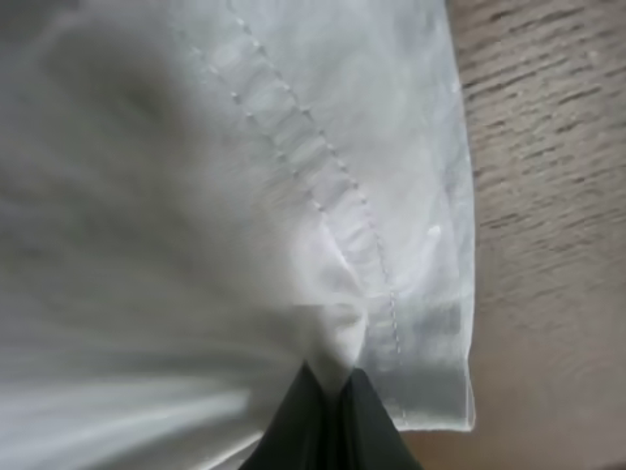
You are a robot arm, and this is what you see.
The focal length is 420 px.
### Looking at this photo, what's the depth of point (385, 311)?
Approximately 92 mm

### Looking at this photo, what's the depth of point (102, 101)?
Approximately 67 mm

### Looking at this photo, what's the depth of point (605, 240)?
Approximately 85 mm

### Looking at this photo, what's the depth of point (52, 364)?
Approximately 101 mm

